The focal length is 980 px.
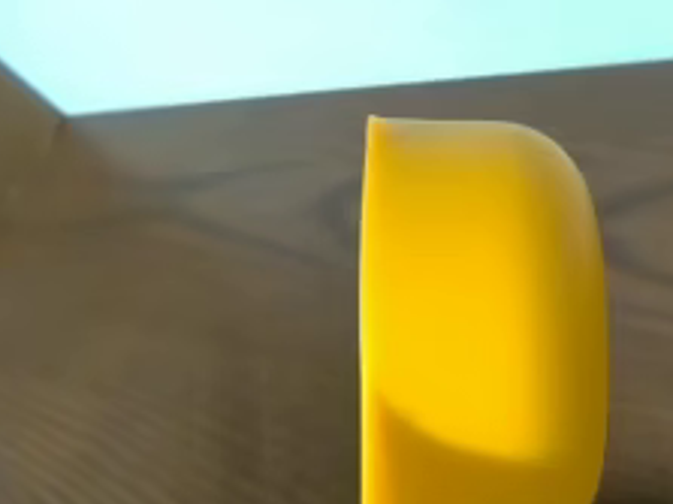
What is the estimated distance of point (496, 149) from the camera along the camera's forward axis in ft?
0.369

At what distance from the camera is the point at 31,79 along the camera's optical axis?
101.1 centimetres

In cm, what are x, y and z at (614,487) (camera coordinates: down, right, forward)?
(9.5, 11.3, 38.9)

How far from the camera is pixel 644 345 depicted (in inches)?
16.52

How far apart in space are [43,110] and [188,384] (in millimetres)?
521

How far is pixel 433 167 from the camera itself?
110 millimetres

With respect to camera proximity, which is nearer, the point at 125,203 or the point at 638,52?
the point at 638,52

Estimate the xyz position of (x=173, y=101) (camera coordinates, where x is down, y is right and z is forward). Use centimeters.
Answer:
(-13.2, -14.3, 88.0)

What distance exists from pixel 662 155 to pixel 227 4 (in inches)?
13.29

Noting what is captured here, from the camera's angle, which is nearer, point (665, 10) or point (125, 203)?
point (665, 10)

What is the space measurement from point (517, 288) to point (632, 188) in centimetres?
39.9

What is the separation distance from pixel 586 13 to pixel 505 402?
1.491ft

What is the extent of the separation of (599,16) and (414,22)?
0.122 meters

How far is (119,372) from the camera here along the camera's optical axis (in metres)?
0.685

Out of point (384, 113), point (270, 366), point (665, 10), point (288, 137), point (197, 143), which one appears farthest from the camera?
point (197, 143)

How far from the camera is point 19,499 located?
0.670m

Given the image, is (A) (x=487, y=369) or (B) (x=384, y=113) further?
(B) (x=384, y=113)

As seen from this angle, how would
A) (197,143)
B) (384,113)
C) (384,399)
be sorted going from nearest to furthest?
(384,399)
(384,113)
(197,143)

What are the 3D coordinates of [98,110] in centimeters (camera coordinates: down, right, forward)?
(-13.9, -23.5, 98.5)

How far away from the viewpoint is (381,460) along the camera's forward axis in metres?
0.097

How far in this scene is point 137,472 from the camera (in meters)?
0.601

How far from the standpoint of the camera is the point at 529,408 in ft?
0.324
